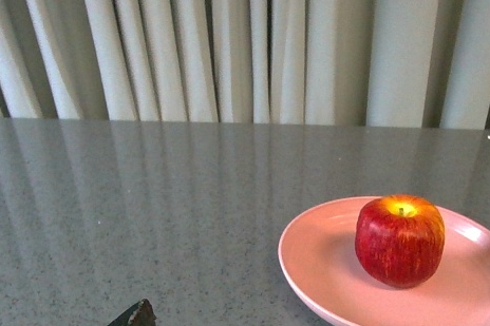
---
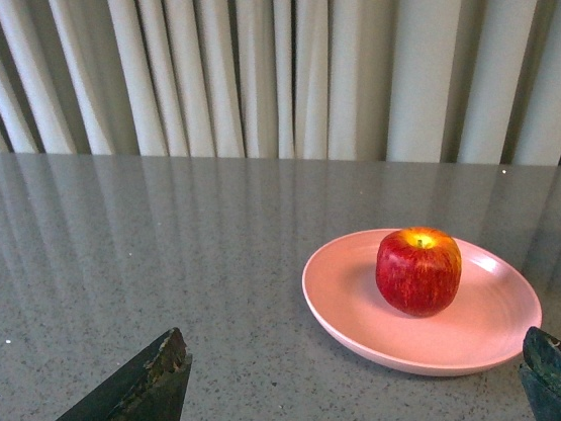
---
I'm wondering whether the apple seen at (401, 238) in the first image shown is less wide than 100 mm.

Yes

